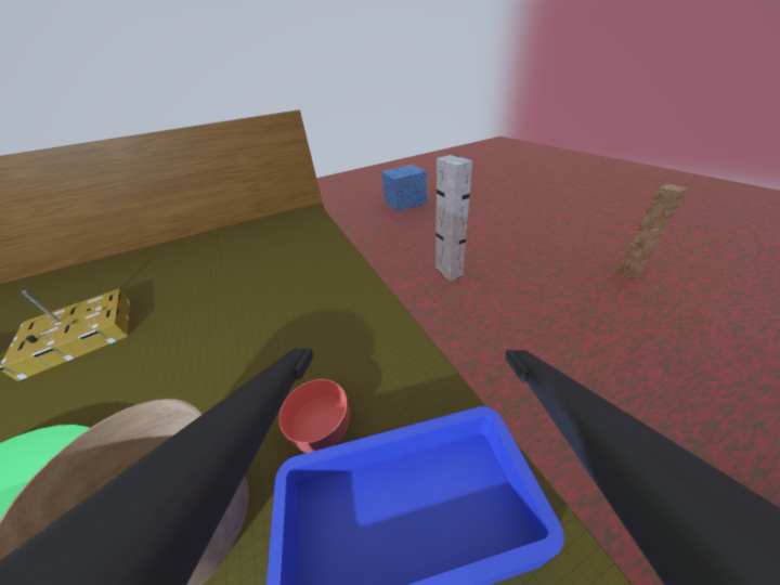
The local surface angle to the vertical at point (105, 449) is 4°.
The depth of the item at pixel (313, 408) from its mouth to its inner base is 0.028m.
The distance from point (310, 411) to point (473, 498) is 0.186m.
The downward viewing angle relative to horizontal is 39°.
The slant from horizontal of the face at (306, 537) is 0°.
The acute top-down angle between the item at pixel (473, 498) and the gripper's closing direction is 14°.
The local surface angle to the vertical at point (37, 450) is 66°.
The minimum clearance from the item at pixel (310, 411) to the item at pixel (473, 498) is 0.016m.
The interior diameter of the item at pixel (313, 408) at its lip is 0.068m.
